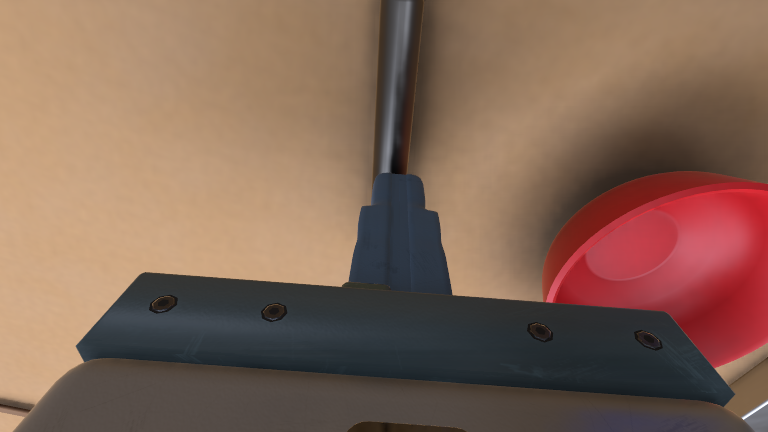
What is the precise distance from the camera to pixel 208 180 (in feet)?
0.61

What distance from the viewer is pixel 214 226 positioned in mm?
200

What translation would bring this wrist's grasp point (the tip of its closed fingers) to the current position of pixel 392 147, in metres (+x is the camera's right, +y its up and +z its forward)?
(-0.002, 0.019, -0.006)

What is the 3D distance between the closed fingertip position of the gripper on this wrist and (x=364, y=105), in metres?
0.04

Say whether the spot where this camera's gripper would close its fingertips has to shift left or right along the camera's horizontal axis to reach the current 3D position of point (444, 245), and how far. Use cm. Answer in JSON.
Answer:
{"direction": "right", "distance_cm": 2.7}

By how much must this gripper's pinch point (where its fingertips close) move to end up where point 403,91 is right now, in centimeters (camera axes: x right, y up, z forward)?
(0.2, 3.9, -1.8)

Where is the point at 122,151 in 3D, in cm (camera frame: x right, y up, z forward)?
(-12.5, 3.1, 17.9)

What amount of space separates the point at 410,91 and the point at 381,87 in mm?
11

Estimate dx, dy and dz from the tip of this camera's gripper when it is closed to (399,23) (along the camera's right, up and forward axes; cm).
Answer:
(0.0, 5.9, -3.1)

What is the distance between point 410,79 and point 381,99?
0.01 m

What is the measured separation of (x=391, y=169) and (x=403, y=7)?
62 millimetres

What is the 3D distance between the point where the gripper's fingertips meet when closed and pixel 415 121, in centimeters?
3.4

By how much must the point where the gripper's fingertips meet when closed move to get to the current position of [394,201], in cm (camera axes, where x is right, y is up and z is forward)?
(-0.2, -0.4, -2.6)

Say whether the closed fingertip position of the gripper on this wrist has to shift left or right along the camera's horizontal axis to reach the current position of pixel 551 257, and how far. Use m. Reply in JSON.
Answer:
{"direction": "right", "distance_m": 0.069}

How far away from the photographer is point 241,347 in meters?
0.06

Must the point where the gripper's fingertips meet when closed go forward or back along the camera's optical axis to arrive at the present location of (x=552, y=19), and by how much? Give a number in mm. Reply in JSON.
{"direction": "back", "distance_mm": 18}

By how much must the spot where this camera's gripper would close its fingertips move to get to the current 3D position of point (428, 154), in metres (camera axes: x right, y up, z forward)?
(0.015, 0.019, 0.012)

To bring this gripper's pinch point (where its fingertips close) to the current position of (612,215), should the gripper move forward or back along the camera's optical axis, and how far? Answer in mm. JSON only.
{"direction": "back", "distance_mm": 21}

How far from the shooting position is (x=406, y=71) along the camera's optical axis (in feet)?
0.47

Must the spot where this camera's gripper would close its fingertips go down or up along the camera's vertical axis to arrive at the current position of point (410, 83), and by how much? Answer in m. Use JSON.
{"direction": "up", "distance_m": 0.042}
